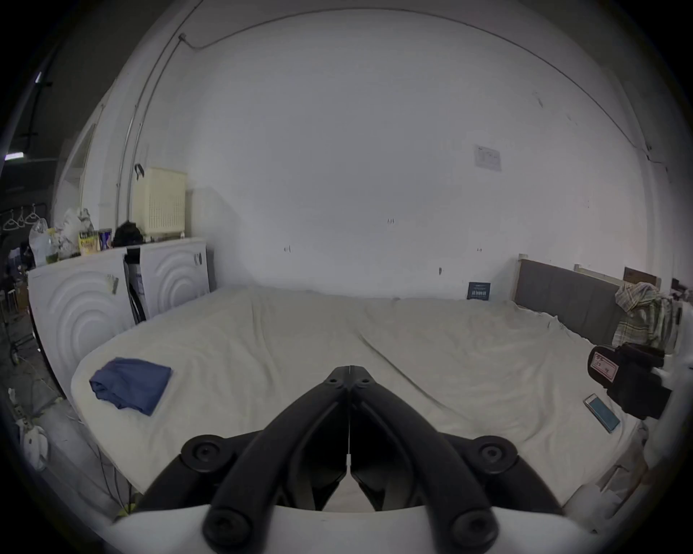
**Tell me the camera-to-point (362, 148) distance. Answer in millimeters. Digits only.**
1106

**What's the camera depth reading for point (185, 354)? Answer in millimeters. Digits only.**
486

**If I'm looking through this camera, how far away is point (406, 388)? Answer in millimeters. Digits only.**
454

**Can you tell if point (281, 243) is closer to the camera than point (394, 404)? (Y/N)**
N

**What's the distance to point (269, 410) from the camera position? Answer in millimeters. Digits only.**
362

